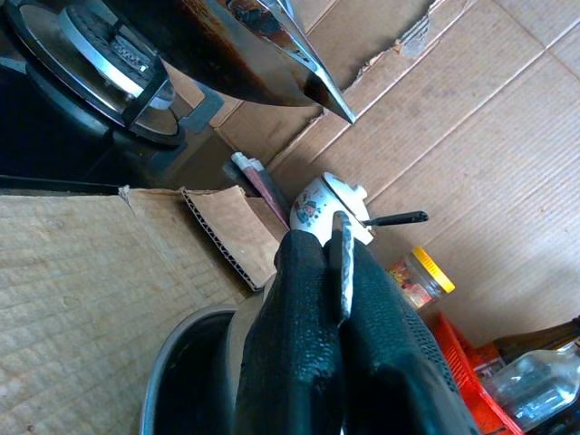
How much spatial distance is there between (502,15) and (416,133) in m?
0.200

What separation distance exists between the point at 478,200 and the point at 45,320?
553mm

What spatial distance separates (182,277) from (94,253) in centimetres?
5.7

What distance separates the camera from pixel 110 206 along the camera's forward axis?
21.4 cm

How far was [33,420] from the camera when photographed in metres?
0.108

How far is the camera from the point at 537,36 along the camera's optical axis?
519mm

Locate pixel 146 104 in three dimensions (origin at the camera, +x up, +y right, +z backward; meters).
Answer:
(0.089, -0.117, -0.303)

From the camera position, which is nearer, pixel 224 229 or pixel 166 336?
pixel 166 336

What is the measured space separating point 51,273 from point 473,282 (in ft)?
1.805

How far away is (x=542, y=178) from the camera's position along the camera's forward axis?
0.522 metres

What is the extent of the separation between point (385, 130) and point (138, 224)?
441 millimetres

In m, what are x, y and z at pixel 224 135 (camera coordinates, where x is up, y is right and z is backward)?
(0.132, -0.111, -0.632)

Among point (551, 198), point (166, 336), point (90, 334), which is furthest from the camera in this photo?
point (551, 198)

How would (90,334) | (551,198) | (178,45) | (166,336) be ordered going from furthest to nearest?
(551,198) → (178,45) → (166,336) → (90,334)

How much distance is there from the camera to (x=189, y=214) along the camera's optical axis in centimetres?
29.0

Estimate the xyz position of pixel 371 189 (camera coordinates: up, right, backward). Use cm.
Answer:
(3.6, 12.8, -57.9)

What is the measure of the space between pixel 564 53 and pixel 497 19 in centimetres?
10.1

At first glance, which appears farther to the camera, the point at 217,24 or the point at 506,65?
the point at 506,65

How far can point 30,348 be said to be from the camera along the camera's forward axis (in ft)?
0.400

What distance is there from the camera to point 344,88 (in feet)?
1.929

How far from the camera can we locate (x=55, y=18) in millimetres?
345

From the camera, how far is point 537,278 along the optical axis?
1.730ft

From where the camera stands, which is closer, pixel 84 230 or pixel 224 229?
pixel 84 230
